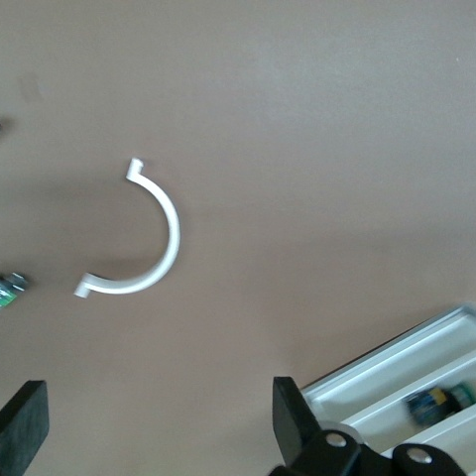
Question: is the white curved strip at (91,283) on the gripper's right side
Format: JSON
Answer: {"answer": false}

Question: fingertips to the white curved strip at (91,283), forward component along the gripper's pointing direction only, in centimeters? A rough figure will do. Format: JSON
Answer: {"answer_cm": 34}

